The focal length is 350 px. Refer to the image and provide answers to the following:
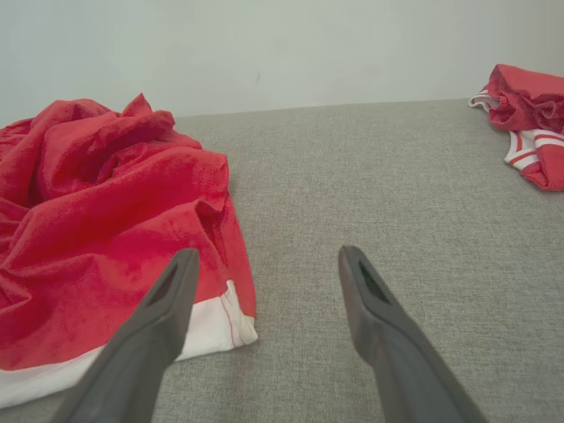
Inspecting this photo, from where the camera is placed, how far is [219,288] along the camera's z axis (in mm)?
166

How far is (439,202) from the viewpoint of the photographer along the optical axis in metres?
0.228

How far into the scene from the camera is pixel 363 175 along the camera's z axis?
26.2 centimetres

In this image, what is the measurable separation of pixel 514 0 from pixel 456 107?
0.244 meters

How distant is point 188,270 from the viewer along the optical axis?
9.8 cm

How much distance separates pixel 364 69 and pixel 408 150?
1.055 feet

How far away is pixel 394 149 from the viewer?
11.62 inches

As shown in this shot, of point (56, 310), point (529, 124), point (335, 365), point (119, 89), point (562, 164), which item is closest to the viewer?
point (335, 365)

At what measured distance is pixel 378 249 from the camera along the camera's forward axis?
19.8cm

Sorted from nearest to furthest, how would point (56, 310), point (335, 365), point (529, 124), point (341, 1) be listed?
point (335, 365) < point (56, 310) < point (529, 124) < point (341, 1)

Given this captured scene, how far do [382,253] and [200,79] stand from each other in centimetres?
50.9

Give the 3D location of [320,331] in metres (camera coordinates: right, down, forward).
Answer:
(0.018, 0.056, 0.159)

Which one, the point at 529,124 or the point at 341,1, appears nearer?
the point at 529,124

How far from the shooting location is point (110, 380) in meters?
0.061

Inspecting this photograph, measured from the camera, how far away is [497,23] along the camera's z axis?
1.672 ft

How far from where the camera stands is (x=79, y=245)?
0.187 m

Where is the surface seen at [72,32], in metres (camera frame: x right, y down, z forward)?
(-0.336, -0.287, 0.584)

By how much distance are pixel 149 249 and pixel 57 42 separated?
0.584 metres

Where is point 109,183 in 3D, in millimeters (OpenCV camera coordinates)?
(-96, -15, 198)

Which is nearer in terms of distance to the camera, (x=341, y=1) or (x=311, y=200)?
(x=311, y=200)

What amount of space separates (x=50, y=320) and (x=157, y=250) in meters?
0.062

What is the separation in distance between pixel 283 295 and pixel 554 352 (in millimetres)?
123

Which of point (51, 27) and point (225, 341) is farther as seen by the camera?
point (51, 27)
